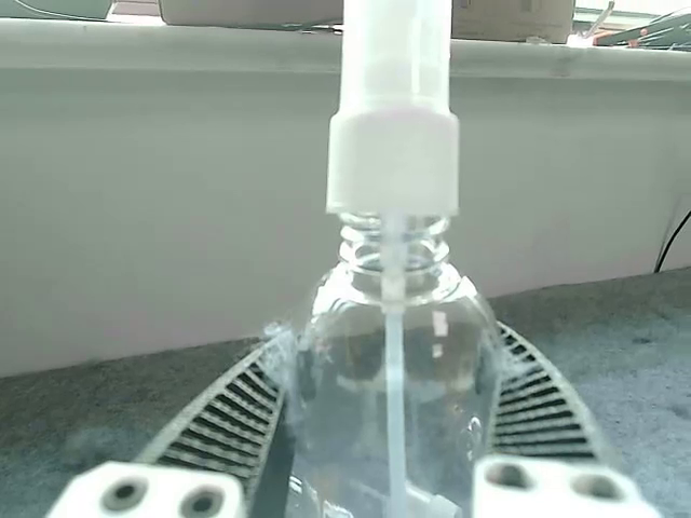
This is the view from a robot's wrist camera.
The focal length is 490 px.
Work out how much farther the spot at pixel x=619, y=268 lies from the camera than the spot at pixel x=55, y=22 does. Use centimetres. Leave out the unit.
34.1
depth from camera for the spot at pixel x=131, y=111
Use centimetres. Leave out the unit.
37.1
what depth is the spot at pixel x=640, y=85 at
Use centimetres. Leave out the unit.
56.1
